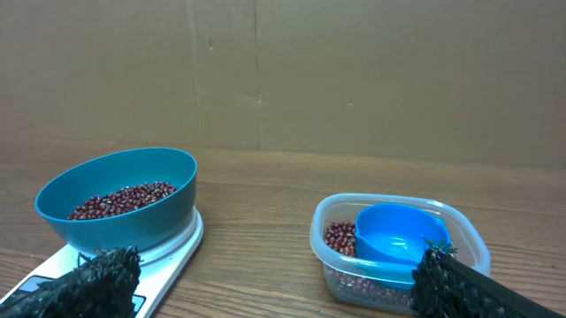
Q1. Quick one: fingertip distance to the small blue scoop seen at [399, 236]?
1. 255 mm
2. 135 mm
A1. 1.

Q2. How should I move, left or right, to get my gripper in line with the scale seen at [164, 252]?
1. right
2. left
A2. 2.

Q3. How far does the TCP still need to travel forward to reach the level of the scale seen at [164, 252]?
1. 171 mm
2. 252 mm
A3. 1.

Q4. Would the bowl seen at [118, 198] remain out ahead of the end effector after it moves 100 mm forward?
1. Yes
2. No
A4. 1.

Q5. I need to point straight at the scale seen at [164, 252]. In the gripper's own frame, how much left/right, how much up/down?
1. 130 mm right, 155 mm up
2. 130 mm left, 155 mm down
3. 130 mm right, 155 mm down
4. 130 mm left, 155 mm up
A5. 2.

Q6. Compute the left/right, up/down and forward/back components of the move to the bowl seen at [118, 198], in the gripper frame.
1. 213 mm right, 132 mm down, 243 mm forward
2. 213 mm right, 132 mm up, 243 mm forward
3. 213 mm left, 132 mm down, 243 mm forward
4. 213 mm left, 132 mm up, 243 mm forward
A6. 3.

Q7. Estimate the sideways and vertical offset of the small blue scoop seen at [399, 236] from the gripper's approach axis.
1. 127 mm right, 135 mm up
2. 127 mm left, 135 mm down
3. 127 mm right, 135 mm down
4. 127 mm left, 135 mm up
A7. 3.

